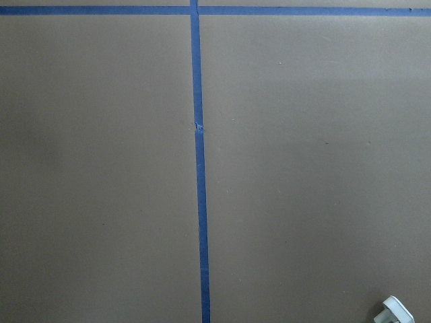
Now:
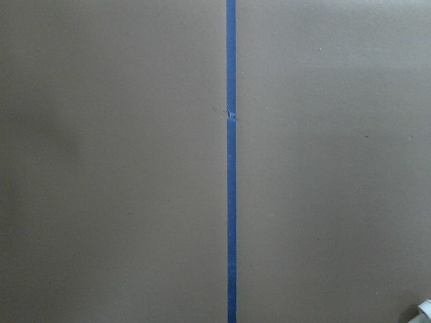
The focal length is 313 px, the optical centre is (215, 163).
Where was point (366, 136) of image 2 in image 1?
[327, 143]
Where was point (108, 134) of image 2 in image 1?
[81, 148]
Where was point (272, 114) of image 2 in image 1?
[237, 124]
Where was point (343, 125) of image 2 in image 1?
[305, 133]
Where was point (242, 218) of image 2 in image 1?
[212, 224]
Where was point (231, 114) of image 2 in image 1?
[199, 126]
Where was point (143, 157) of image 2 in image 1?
[115, 169]
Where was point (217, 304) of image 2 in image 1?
[192, 309]
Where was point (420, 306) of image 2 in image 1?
[385, 302]
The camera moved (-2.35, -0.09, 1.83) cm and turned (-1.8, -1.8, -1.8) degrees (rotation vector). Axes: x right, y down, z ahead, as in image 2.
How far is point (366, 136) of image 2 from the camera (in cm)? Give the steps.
Match in image 1: (327, 143)
Lens distortion: small
Corrected for the turn = (327, 143) rotated by (1.8, 1.8, 1.8) degrees = (339, 137)
Shift in x = 339 - 366 = -27 px
Pixels from centre = 339 - 215 = 124 px
Depth = (focal length · move right - pixels from centre · move ahead) / shift = (313 · (-2.35) - 124 · 1.83) / (-27) = (-735.55 - 226.92) / (-27) = -962.47 / (-27) = 35.6 cm
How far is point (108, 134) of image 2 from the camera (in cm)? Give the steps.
Match in image 1: (81, 148)
Lens distortion: small
Corrected for the turn = (81, 148) rotated by (1.8, 1.8, 1.8) degrees = (93, 134)
Shift in x = 93 - 108 = -15 px
Pixels from centre = 93 - 215 = -122 px
Depth = (focal length · move right - pixels from centre · move ahead) / shift = (313 · (-2.35) - (-122) · 1.83) / (-15) = (-735.55 - (-223.26)) / (-15) = -512.29 / (-15) = 34.2 cm
